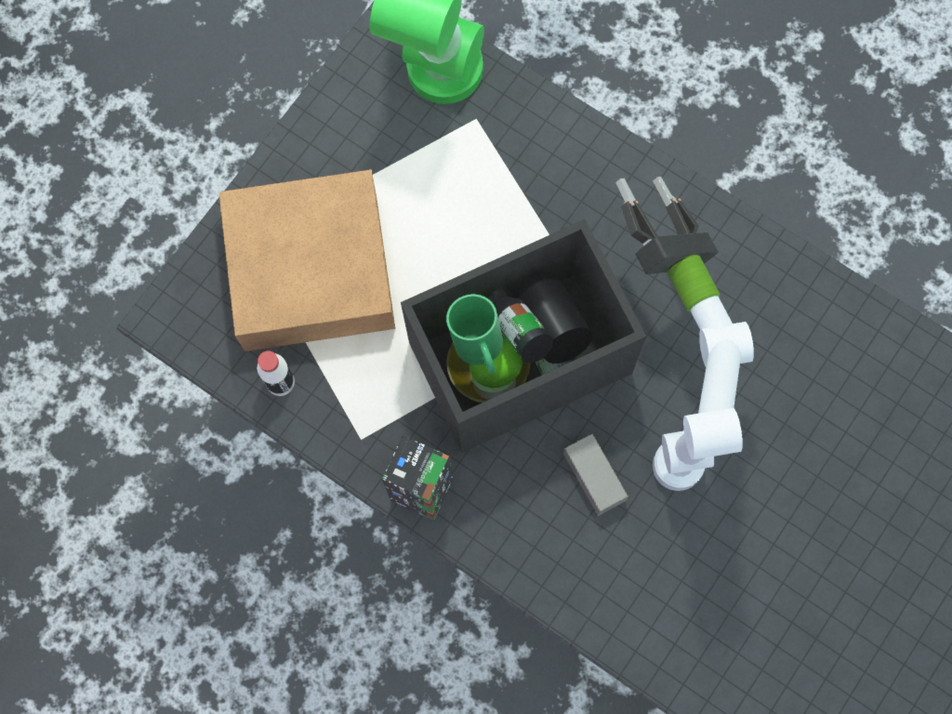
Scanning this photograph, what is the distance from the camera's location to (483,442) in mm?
2275

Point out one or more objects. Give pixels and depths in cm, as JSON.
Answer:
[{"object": "mug", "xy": [475, 330], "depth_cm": 216.6}, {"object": "block", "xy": [595, 474], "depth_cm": 222.2}]

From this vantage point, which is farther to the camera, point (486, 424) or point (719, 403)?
point (486, 424)

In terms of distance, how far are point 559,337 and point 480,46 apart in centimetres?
54.8

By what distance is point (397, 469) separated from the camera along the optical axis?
6.820 ft

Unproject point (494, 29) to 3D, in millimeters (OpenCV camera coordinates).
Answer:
(43, -779, 3446)

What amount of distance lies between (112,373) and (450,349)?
1235 millimetres

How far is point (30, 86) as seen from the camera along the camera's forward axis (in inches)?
134.71

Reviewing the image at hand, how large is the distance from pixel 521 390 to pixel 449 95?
590 millimetres

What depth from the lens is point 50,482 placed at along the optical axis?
3176 millimetres

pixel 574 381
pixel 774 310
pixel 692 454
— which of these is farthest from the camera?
pixel 774 310

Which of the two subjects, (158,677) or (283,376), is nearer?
(283,376)

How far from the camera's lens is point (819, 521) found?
224.4cm

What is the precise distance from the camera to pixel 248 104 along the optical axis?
11.165ft

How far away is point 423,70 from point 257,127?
41.97 inches

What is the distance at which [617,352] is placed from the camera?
2.112 metres

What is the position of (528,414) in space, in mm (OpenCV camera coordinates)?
(81, 88, 2231)

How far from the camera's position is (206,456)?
10.456 feet
